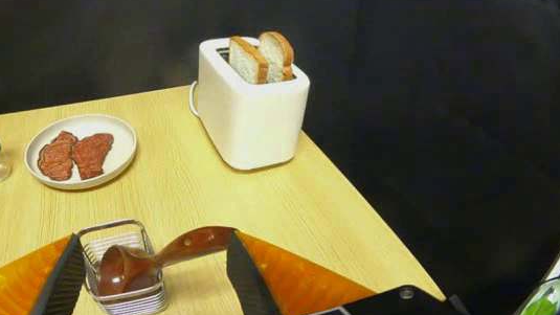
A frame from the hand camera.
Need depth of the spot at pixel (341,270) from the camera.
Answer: 41.3 cm
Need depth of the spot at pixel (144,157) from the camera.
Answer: 54.0 cm
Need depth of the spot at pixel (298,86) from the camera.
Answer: 46.1 cm
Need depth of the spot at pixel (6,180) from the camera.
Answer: 42.8 cm
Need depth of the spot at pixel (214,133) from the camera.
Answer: 55.9 cm
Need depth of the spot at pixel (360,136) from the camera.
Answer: 97.5 cm
